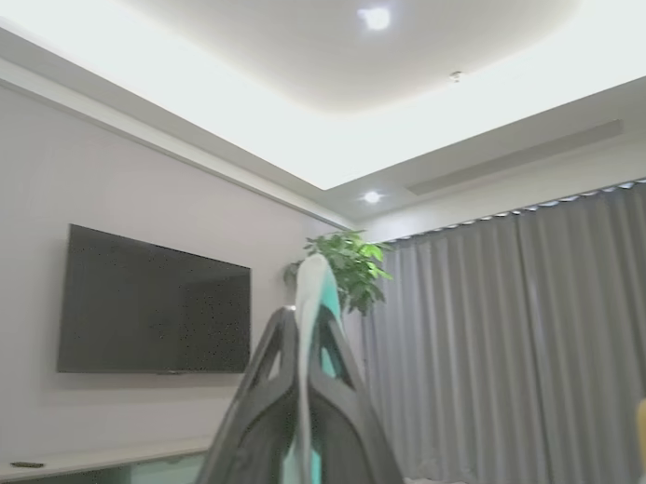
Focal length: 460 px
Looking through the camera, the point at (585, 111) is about 3.00 metres away.
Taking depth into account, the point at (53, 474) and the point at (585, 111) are 3.43 metres apart.
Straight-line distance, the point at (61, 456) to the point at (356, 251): 2.36 metres.
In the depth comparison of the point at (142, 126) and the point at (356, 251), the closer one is the point at (142, 126).
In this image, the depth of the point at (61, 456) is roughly 1.85 metres.
